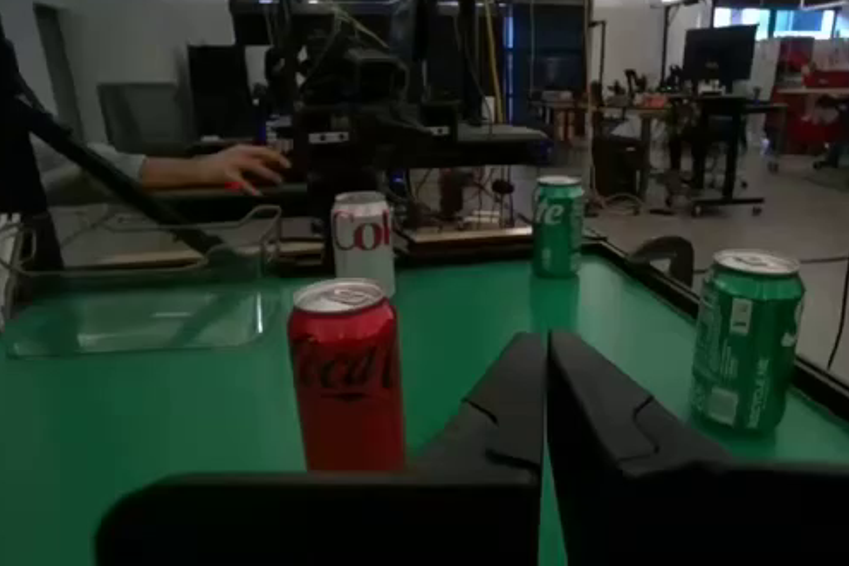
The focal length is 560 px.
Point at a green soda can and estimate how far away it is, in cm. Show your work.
Pixel: (752, 292)
Endpoints: (734, 427), (758, 250)
Span in pixels = √((758 − 734)² + (427 − 250)²) = 179 px
Physical span ≈ 12.6 cm
Distance from the camera = focal length × physical span / span in pixels = 560 × 12.6 / 179 = 39.4 cm
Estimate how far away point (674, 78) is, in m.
4.815
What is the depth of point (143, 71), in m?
4.524
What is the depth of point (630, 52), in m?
5.262
